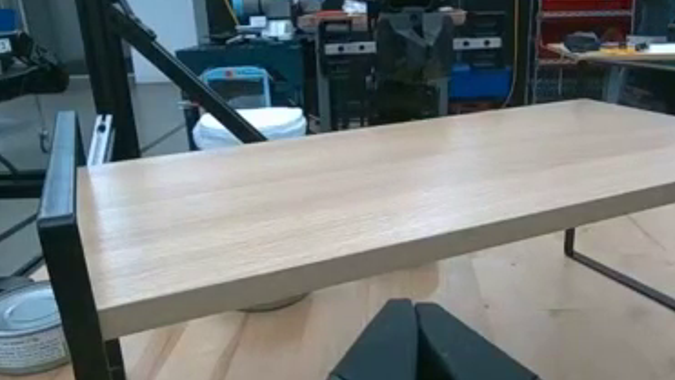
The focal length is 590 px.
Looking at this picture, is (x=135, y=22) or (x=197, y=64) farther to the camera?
(x=197, y=64)

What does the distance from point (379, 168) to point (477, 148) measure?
0.231 feet

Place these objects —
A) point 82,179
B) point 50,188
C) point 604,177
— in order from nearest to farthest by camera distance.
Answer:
point 50,188 → point 604,177 → point 82,179

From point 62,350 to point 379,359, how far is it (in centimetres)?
39.5

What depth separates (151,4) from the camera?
159.98 inches

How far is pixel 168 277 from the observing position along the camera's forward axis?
21.1cm

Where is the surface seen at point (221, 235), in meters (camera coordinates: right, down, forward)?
(-0.047, 0.019, 0.243)

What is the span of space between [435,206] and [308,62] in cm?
251.7

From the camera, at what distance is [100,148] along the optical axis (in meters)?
0.721

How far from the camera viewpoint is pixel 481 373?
7.4 cm

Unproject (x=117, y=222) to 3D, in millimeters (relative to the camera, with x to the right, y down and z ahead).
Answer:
(-98, 15, 267)

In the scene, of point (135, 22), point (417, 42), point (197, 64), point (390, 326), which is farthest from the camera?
point (197, 64)

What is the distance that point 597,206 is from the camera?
26.2cm

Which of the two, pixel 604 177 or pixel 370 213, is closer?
pixel 370 213

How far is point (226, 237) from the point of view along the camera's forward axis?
243mm

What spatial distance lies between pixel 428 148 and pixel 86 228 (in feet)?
0.645

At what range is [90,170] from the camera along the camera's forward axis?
0.354m

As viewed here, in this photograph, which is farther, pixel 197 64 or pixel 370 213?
pixel 197 64

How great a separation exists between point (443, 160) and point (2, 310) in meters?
0.334

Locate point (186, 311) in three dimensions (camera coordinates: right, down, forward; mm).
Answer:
(-51, 42, 202)

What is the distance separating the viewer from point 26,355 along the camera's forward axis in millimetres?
402

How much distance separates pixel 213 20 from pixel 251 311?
3.650m

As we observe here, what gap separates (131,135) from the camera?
761mm
